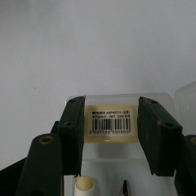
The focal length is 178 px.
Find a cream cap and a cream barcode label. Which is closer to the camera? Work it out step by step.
Cream cap: at (84, 185), depth ~ 11.3 cm
Cream barcode label: at (111, 124), depth ~ 9.1 cm
Depths: 9.1 < 11.3
Closer: cream barcode label
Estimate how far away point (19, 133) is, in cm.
14.2
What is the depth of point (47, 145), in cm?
6.1
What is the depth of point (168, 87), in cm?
14.0
